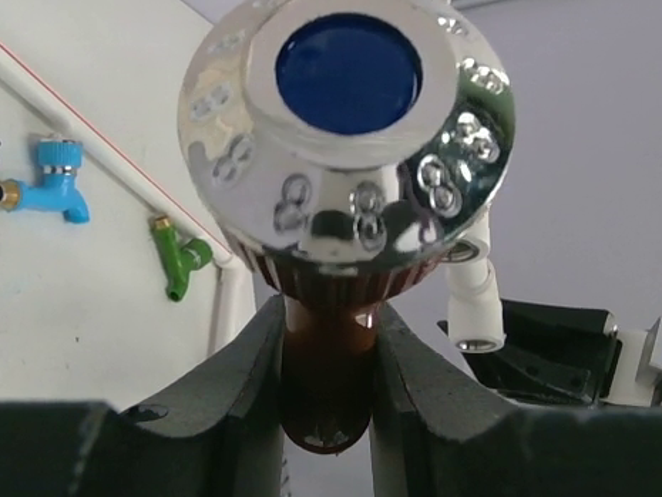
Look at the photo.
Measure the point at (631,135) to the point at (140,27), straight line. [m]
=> approx 0.743 metres
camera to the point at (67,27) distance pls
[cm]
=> That's 57.8 centimetres.
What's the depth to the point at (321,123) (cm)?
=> Around 6.9 centimetres.
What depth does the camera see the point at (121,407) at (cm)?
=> Around 60.1 centimetres.
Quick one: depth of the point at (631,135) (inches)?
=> It's about 34.1 inches away.
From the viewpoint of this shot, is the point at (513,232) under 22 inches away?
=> No.
